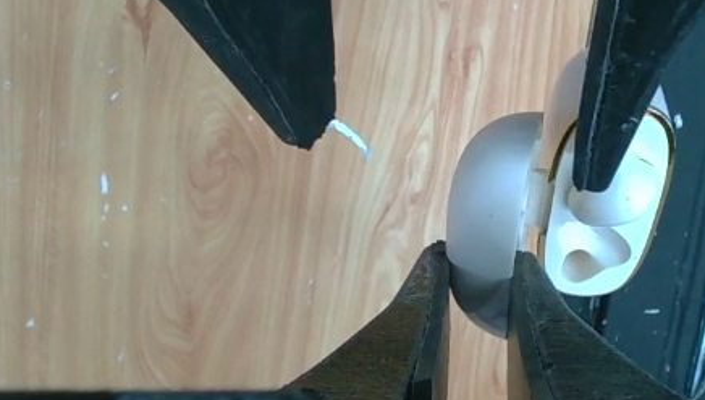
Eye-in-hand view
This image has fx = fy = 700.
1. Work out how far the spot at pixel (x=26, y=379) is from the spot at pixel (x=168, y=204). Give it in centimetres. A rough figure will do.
10 cm
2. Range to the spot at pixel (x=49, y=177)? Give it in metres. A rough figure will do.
0.33 m
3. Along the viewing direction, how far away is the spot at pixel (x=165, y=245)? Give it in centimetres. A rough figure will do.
34 cm
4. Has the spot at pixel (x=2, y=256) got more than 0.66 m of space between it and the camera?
no
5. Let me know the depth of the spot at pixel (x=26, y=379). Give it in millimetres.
345 mm
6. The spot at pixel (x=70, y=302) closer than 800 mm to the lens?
yes
